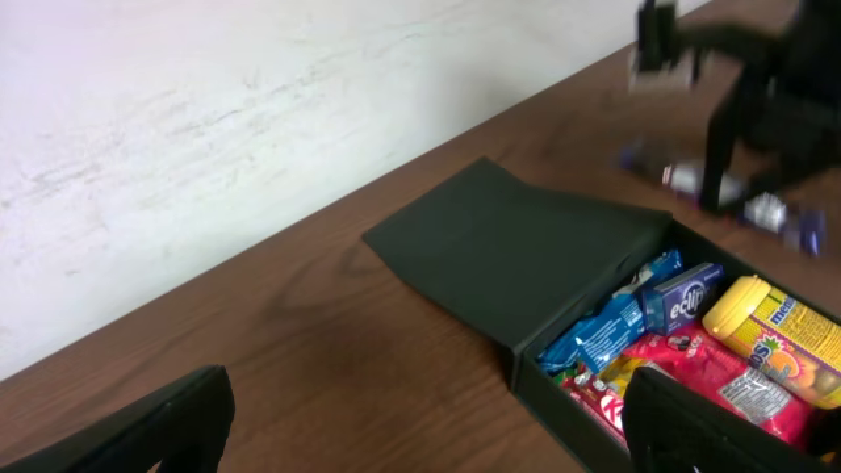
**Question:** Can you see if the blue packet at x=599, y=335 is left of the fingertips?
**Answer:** nope

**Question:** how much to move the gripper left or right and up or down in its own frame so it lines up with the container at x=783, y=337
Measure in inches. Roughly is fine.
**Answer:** right: 10 inches / down: 5 inches

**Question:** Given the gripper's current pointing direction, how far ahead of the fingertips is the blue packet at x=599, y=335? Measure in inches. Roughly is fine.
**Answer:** 8 inches

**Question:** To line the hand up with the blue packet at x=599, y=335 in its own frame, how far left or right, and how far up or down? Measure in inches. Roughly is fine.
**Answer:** right: 6 inches / down: 6 inches

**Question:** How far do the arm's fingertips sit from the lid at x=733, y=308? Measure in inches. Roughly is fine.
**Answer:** 13 inches

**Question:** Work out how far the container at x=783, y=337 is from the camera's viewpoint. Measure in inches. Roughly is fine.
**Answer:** 12 inches

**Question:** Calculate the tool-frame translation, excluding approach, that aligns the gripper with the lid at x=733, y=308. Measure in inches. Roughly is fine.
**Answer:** right: 9 inches / down: 5 inches

